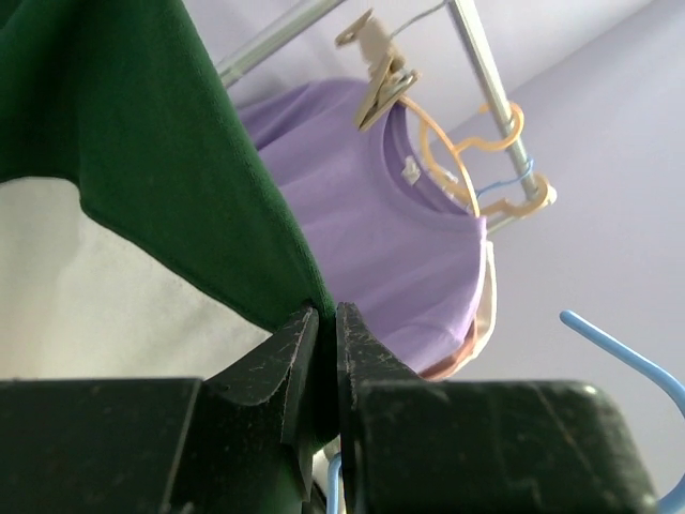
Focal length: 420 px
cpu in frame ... False.
pixel of the lavender t-shirt ... [364, 225]
